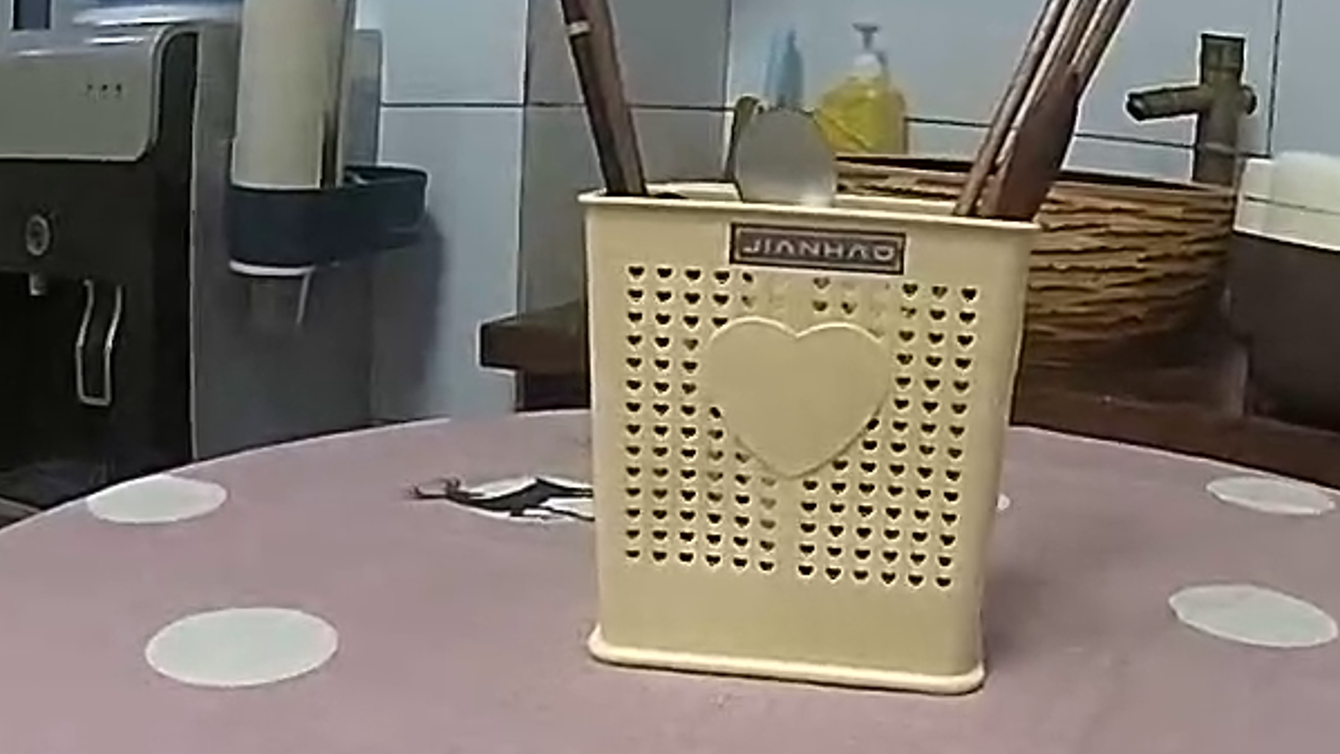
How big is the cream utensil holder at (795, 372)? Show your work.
Actual size ≈ 15.6 cm
Edges: (766, 677), (808, 209)
Size in pixels = √((808 − 766)² + (677 − 209)²) = 470 px
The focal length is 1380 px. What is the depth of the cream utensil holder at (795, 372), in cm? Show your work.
Depth = focal length × actual size ÷ size in pixels = 1380 × 15.6 ÷ 470 = 45.8 cm
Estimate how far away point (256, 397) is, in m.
1.109
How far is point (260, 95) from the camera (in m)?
0.965
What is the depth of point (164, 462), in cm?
103.8
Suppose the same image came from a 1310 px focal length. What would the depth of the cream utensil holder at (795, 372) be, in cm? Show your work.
Depth = focal length × actual size ÷ size in pixels = 1310 × 15.6 ÷ 470 = 43.5 cm
